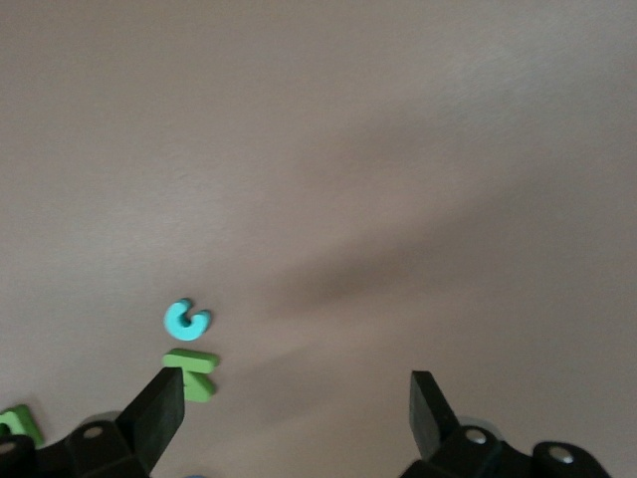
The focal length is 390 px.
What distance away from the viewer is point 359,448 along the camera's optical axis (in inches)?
10.19

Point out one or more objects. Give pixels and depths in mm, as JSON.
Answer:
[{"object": "blue curved letter", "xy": [175, 324], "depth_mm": 239}]

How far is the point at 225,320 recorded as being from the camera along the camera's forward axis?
24.7 cm

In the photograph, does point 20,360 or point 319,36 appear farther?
point 20,360

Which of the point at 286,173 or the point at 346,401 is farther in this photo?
the point at 346,401

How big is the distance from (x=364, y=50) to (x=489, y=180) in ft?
0.351

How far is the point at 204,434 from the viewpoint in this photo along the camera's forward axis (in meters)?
0.259

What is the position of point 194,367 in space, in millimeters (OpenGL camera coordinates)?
(-81, -79, -245)

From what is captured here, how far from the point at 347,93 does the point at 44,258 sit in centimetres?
21.6

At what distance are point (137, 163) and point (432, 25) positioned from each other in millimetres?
192

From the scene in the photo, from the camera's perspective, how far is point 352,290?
0.797 feet

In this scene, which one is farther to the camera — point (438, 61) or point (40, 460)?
point (438, 61)

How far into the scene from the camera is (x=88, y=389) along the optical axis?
0.255m

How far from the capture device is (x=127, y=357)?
251mm

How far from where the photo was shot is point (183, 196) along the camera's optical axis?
23.6 centimetres

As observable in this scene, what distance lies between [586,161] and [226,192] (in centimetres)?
21.9

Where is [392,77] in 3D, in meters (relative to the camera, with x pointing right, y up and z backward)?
(0.042, 0.097, -0.225)

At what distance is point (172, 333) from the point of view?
239 millimetres
